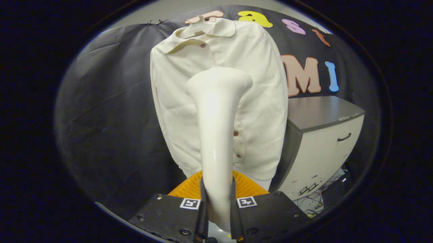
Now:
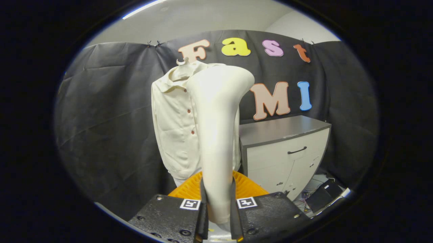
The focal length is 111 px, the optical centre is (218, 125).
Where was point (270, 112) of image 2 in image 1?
[302, 89]
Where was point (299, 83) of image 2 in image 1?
[326, 63]
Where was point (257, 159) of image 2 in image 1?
[308, 150]
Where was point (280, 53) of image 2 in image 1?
[303, 32]
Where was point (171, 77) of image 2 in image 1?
[179, 34]
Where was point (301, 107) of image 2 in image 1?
[330, 88]
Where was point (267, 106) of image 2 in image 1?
[299, 81]
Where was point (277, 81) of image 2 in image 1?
[307, 56]
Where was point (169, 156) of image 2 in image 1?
[179, 149]
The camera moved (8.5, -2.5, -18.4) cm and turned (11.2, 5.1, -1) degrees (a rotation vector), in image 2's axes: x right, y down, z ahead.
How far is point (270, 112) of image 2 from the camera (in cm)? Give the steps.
Same point in image 1: (302, 89)
Lens distortion: too large to triangulate
Estimated depth ≈ 80.3 cm
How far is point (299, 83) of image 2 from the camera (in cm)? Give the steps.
Same point in image 1: (326, 63)
Lens distortion: too large to triangulate
Estimated depth ≈ 71.3 cm
